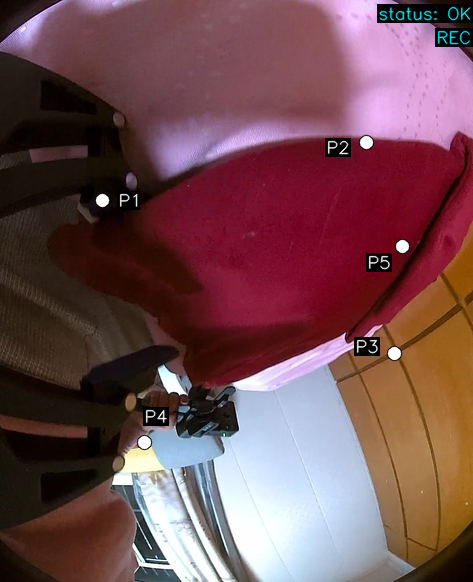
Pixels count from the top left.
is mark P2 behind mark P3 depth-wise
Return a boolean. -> false
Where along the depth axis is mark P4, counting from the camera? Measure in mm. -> From where the picture was taken, mark P4 is about 879 mm away.
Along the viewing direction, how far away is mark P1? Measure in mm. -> From where the picture was taken, mark P1 is about 67 mm away.
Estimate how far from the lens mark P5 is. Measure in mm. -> From where the picture was taken, mark P5 is about 203 mm away.
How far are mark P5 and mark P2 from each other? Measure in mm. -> A straight line from mark P5 to mark P2 would be 161 mm long.
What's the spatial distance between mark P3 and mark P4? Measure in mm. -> Measured point to point, mark P3 and mark P4 are 1213 mm apart.
